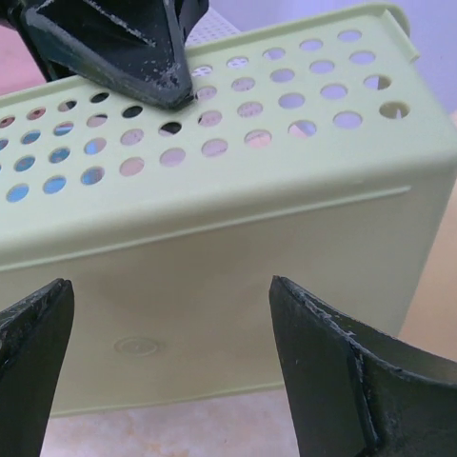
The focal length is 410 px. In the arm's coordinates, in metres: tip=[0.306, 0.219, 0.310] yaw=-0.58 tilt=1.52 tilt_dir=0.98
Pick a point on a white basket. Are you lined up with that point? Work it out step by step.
White basket: pixel (163, 216)
Spot straight below the gripper: (154, 359)
Error right in the picture ≈ -0.006 m (as if seen from straight overhead; perspective puts the point's pixel right of the landing spot)
Error up in the picture ≈ 0.011 m
Picture right, in the arm's axes = (cos(yaw), sin(yaw)) = (cos(-0.58), sin(-0.58)) = (0.836, -0.548)
Picture up, in the arm's axes = (-sin(yaw), cos(yaw)) = (0.548, 0.836)
Move = error right * picture right + error up * picture up = -0.006 * (0.836, -0.548) + 0.011 * (0.548, 0.836) = (0.001, 0.012) m
Goal = tip + move = (0.306, 0.219) + (0.001, 0.012) = (0.307, 0.231) m
Length of the move = sqrt(0.001^2 + 0.012^2) = 0.012 m
Lined up (within 0.02 m)? 0.012 < 0.02, so yes
